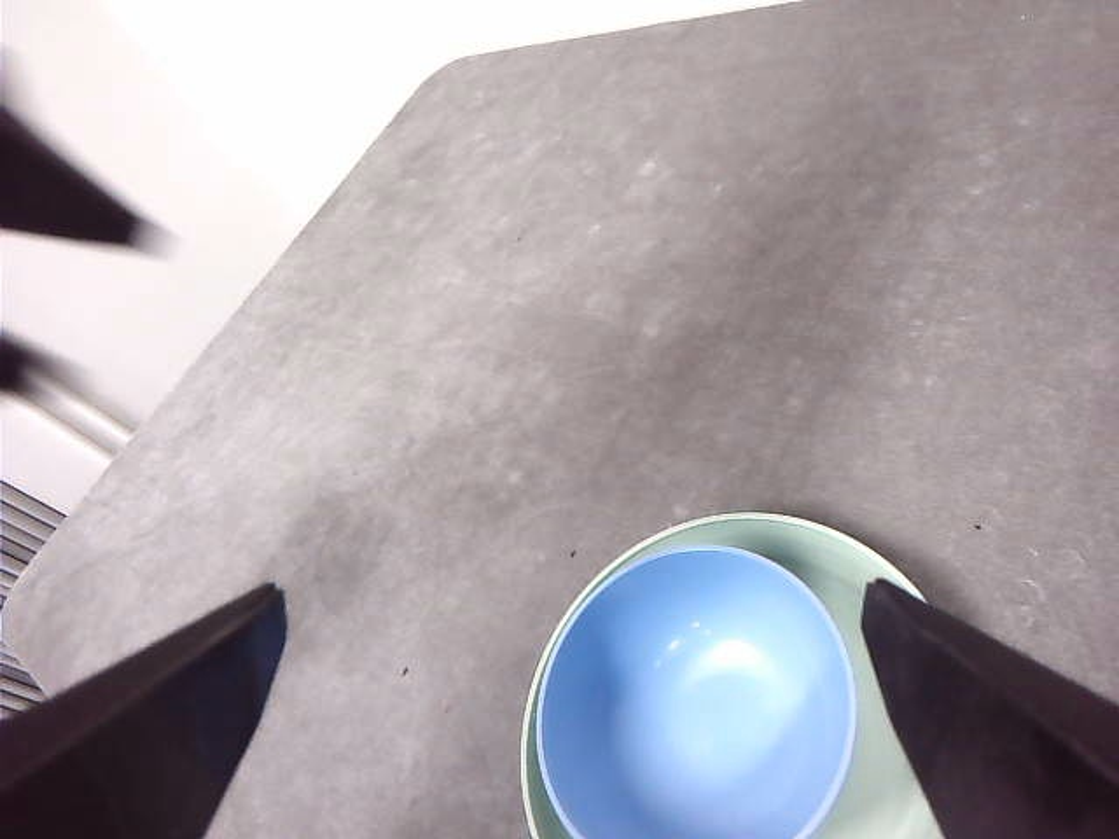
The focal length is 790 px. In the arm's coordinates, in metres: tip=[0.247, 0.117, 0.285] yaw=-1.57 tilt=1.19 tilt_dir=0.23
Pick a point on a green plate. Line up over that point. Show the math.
Green plate: at (880, 803)
Where the gripper would land: below the picture
Error right in the picture ≈ -0.001 m
Error up in the picture ≈ 0.044 m
Picture right, in the arm's axes = (cos(yaw), sin(yaw)) = (cos(-1.57), sin(-1.57)) = (0.001, -1.000)
Picture up, in the arm's axes = (-sin(yaw), cos(yaw)) = (1.000, 0.001)
Move = error right × picture right + error up × picture up = -0.001 × (0.001, -1.000) + 0.044 × (1.000, 0.001) = (0.044, 0.001) m
New position = tip + move = (0.247, 0.117) + (0.044, 0.001) = (0.291, 0.118) m
Length of the move = √(0.044² + 0.001²) = 0.044 m
Lined up already (within 0.02 m)? 0.044 ≥ 0.02, so no
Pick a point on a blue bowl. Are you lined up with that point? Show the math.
Blue bowl: at (696, 715)
Where the gripper would land: below the picture
Error right in the picture ≈ -0.073 m
Error up in the picture ≈ 0.091 m
Picture right, in the arm's axes = (cos(yaw), sin(yaw)) = (cos(-1.57), sin(-1.57)) = (0.001, -1.000)
Picture up, in the arm's axes = (-sin(yaw), cos(yaw)) = (1.000, 0.001)
Move = error right × picture right + error up × picture up = -0.073 × (0.001, -1.000) + 0.091 × (1.000, 0.001) = (0.091, 0.073) m
New position = tip + move = (0.247, 0.117) + (0.091, 0.073) = (0.338, 0.190) m
Length of the move = √(0.091² + 0.073²) = 0.117 m
Lined up (within 0.02 m)? 0.117 ≥ 0.02, so no
